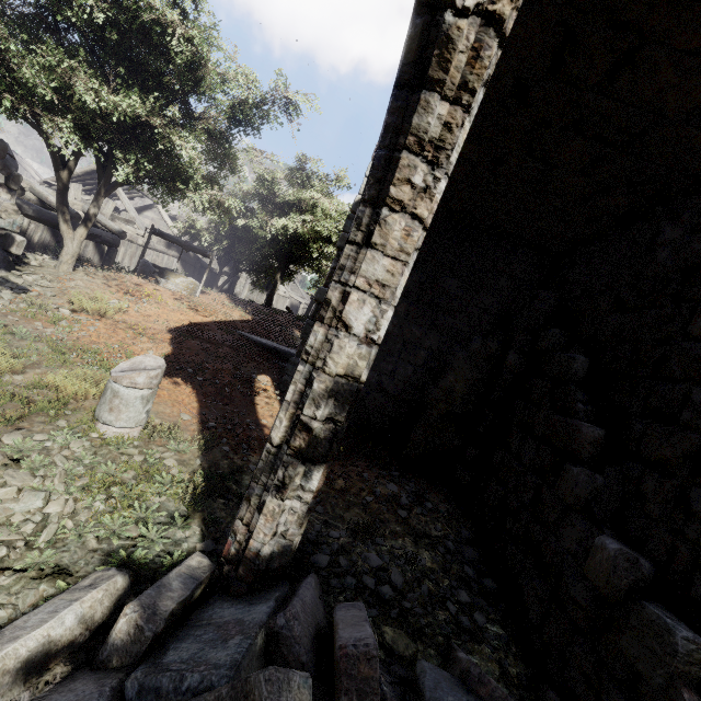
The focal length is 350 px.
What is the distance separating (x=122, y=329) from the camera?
23.7 feet

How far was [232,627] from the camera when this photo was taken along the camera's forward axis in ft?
7.41

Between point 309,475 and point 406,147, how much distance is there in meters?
2.44

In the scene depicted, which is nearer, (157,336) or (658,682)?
(658,682)

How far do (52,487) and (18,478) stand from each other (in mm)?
277

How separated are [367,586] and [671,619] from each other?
7.83 feet

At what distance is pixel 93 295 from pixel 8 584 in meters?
6.97

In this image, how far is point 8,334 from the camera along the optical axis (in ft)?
17.9

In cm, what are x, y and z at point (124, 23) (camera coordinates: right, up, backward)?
(-435, 629, -674)

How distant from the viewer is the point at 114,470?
3.66 m

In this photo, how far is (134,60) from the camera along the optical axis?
23.6 feet

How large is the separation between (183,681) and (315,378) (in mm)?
1820

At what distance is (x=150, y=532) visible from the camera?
3.12m

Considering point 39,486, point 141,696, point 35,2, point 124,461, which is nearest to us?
point 141,696

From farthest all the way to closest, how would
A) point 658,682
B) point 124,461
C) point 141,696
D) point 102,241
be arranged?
point 102,241 → point 124,461 → point 658,682 → point 141,696

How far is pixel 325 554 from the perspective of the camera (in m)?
3.83

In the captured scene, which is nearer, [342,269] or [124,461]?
[342,269]

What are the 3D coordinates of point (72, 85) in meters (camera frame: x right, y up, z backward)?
(-5.50, 5.24, -6.94)

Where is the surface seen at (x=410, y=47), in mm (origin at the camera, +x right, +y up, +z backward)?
(354, 1797, -2080)

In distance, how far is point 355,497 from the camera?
16.6ft

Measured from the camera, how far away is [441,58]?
1.97 metres

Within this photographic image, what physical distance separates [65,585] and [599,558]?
4149 mm

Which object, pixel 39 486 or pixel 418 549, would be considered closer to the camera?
pixel 39 486
